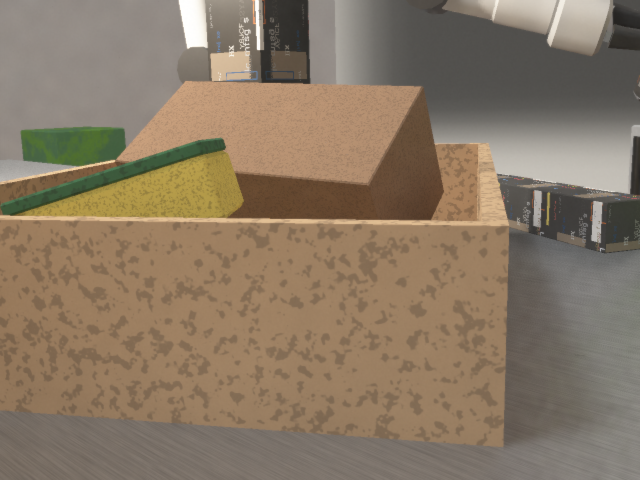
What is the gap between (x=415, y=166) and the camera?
0.428 meters

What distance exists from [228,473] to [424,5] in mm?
625

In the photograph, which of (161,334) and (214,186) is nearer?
(161,334)

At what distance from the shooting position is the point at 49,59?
3646 millimetres

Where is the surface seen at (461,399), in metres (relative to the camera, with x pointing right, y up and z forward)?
(0.047, -0.053, 0.243)

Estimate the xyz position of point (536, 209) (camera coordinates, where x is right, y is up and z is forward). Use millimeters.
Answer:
(176, 25, 593)

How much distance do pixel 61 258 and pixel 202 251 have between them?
0.054 meters

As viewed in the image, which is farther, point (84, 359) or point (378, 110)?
point (378, 110)

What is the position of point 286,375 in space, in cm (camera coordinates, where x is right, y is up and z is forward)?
(-1.2, -4.7, 25.4)

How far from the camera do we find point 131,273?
0.259m

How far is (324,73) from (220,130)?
17.655ft

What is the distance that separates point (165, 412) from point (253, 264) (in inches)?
2.64

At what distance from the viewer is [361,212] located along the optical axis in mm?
391

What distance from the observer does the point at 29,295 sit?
26.9cm

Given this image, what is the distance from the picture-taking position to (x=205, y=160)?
29.2 cm

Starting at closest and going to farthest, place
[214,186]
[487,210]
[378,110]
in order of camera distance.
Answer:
[487,210]
[214,186]
[378,110]

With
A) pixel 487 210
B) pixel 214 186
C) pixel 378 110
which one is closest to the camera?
pixel 487 210

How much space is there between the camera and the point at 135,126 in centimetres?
414.8

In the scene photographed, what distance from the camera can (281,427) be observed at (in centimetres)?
25.9

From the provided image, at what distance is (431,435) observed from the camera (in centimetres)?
24.8

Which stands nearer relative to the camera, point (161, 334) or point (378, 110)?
point (161, 334)

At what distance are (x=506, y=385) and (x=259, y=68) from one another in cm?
45.3

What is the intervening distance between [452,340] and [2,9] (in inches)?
145.52
